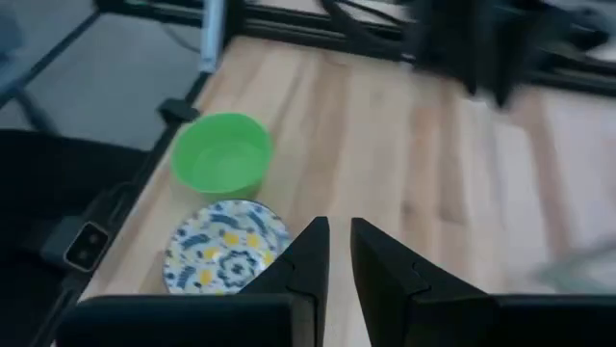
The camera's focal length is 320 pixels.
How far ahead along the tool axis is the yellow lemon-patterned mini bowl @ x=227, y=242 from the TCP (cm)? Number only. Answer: 20.5
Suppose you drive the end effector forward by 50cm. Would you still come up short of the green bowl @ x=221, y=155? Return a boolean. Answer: False
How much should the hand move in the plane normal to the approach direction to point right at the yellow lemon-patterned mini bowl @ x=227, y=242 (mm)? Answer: left 102 and down 135
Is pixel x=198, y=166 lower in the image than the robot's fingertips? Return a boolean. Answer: False
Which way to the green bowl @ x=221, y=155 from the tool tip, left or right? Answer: left
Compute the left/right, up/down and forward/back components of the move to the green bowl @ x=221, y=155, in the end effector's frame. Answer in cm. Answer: left 13.0, down 6.7 and forward 31.2
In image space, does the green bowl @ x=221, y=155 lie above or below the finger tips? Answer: Above
